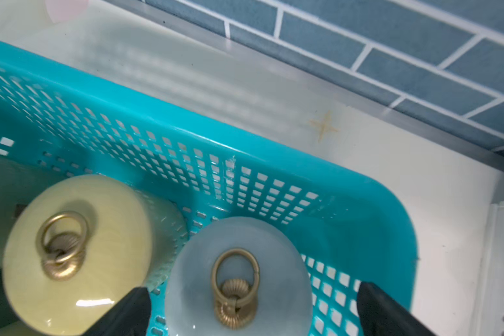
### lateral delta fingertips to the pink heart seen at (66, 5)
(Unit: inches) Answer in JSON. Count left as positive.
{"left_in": 9.4}

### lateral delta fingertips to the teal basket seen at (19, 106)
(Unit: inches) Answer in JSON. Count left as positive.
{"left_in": 7.2}

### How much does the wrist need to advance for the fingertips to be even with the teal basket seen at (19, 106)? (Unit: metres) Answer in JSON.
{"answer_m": 0.107}

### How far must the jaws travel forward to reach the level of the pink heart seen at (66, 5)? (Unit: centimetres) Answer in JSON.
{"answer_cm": 27.3}

